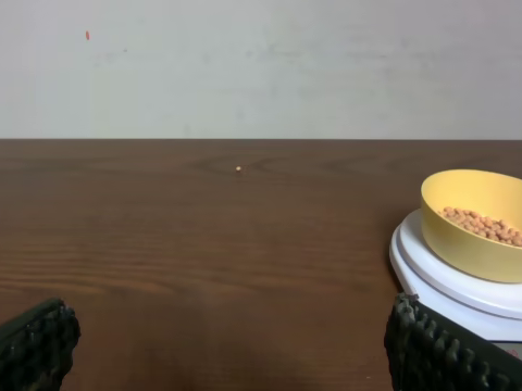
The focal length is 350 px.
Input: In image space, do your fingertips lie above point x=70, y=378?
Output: Yes.
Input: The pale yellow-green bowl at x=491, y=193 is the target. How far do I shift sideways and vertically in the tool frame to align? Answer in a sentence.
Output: The gripper should go 24.4 centimetres to the right and 7.2 centimetres down.
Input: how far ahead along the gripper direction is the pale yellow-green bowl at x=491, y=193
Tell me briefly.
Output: 23.0 centimetres along the approach axis.
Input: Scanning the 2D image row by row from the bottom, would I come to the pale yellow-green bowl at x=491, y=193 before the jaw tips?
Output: No.
